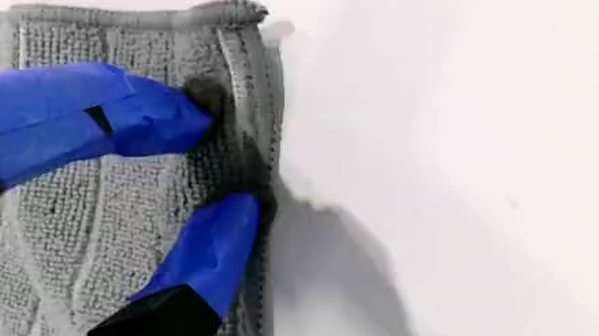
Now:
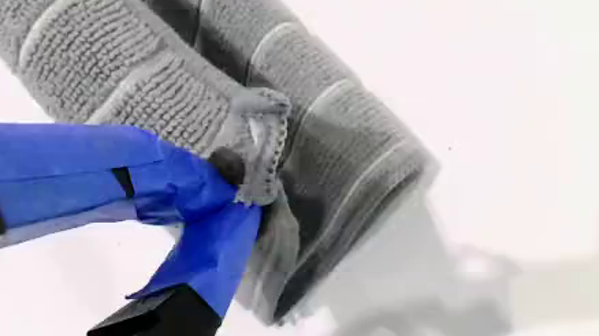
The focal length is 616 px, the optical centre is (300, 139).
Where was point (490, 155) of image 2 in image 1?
out of view
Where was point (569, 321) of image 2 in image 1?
out of view
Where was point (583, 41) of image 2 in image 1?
out of view
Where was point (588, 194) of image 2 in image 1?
out of view
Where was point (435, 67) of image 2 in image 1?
out of view
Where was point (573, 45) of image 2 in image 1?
out of view
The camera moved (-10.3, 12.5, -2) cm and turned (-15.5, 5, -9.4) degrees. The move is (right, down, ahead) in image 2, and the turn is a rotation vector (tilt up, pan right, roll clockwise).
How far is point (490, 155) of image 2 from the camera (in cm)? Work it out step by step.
Match in image 1: out of view, so can't triangulate
Depth by eye ~ 18.0 cm
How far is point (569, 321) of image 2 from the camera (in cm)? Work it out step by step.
Match in image 1: out of view, so can't triangulate
Depth by eye ~ 18.0 cm
